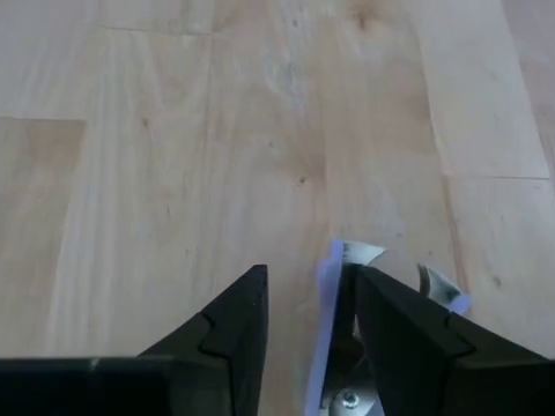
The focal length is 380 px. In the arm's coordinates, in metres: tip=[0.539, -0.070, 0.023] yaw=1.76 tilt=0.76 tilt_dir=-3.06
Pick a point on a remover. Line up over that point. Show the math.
Remover: pixel (332, 303)
Where the gripper would land: (299, 289)
Offset right in the image ≈ 0.010 m
Offset up in the image ≈ -0.004 m
Image right, in the arm's axes = (cos(yaw), sin(yaw)) = (cos(1.76), sin(1.76)) = (-0.188, 0.982)
Image up, in the arm's axes = (-sin(yaw), cos(yaw)) = (-0.982, -0.188)
Move = offset right · image right + offset up · image up = 0.010 · (-0.188, 0.982) + (-0.004) · (-0.982, -0.188) = (0.002, 0.011) m
New position = tip + move = (0.539, -0.070) + (0.002, 0.011) = (0.541, -0.059) m
Length of the move = √(0.002² + 0.011²) = 0.011 m
Lined up already (within 0.02 m)? 0.011 < 0.02, so yes
